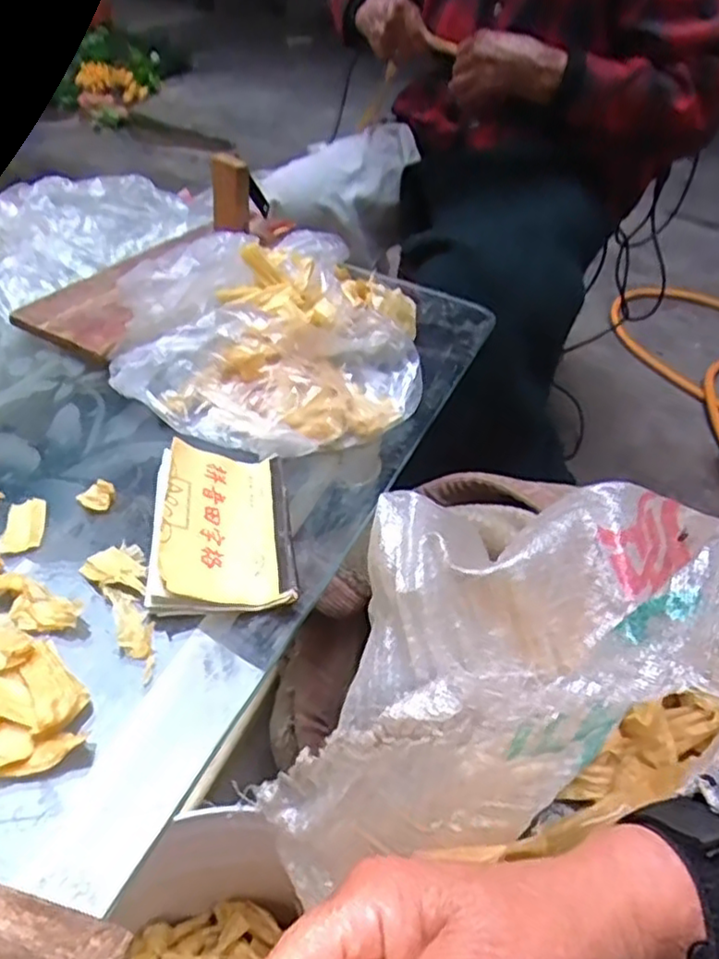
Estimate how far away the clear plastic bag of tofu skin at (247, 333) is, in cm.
64.7
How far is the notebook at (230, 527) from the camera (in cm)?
47.7
